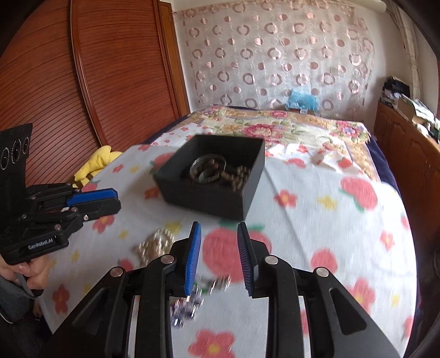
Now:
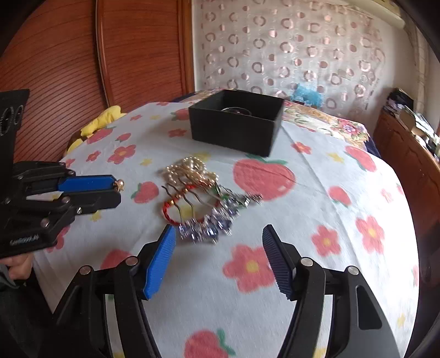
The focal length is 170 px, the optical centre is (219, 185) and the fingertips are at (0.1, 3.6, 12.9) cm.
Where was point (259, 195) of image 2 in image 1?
[227, 277]
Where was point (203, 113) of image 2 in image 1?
[167, 184]
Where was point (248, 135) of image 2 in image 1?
[217, 205]
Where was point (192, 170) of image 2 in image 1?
[161, 251]
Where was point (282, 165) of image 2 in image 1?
[258, 232]
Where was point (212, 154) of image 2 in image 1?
[184, 224]
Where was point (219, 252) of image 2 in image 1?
[184, 334]
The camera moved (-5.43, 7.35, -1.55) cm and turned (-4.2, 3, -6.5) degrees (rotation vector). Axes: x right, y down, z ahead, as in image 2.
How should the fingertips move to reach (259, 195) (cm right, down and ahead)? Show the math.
In image 1: (227, 277)
Lens distortion: too large to triangulate
Depth by eye ≈ 18.1 cm
Right of the camera ≈ 4.4 cm
Down from the camera ≈ 1.0 cm
From the fingertips = (right, down, depth) - fingertips = (4.4, 1.0, 18.1) - (0.1, 3.6, 12.9) = (4.3, -2.6, 5.2) cm
Would closing now pinch that exact spot? no
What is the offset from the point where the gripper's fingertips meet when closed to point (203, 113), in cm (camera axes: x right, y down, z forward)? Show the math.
In image 1: (167, 184)
Lens distortion: too large to triangulate
Depth by eye ≈ 22.4 cm
Right of the camera ≈ -2.3 cm
Down from the camera ≈ -10.2 cm
From the fingertips = (right, down, depth) - fingertips = (-2.3, -10.2, 22.4) - (0.1, 3.6, 12.9) = (-2.4, -13.8, 9.5) cm
Would closing now pinch that exact spot? no
